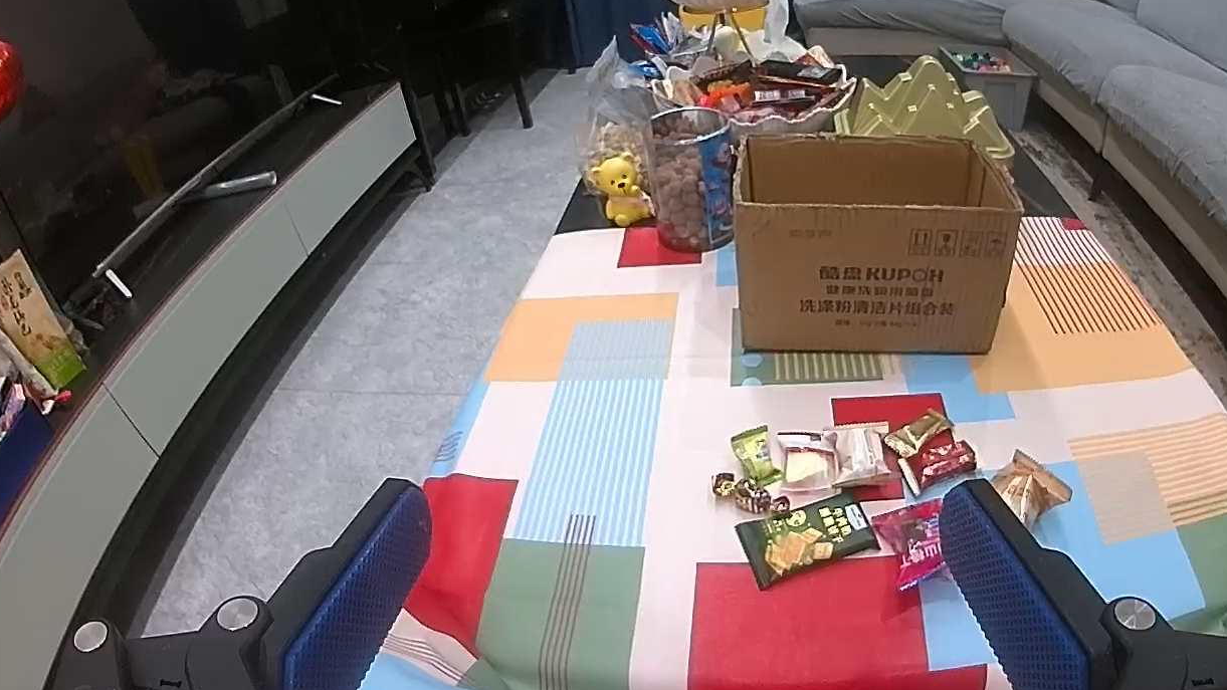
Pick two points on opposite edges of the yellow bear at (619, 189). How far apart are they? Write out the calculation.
True span ≈ 8.6 cm
Endpoints: (606, 158), (634, 223)
Span in pixels = √((634 - 606)² + (223 - 158)²) = 71 px
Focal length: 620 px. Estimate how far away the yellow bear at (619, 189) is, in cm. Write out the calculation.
Distance = focal length × true span / span in pixels = 620 × 8.6 / 71 = 75.1 cm
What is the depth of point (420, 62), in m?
1.778
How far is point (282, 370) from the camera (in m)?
1.255
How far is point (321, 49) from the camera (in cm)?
160.2
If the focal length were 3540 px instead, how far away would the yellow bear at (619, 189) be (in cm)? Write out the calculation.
Distance = focal length × true span / span in pixels = 3540 × 8.6 / 71 = 428.8 cm
